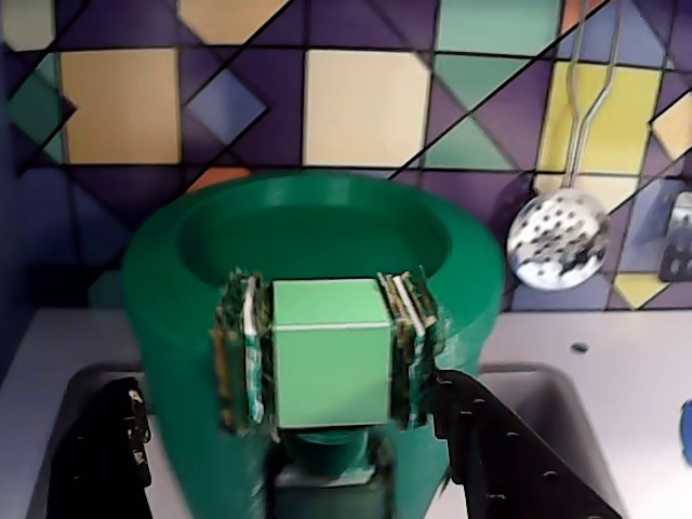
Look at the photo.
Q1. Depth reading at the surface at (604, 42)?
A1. About 33.0 cm.

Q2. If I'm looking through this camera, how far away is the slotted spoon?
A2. About 35.1 cm.

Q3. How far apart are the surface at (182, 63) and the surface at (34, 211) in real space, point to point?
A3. About 10.9 cm.

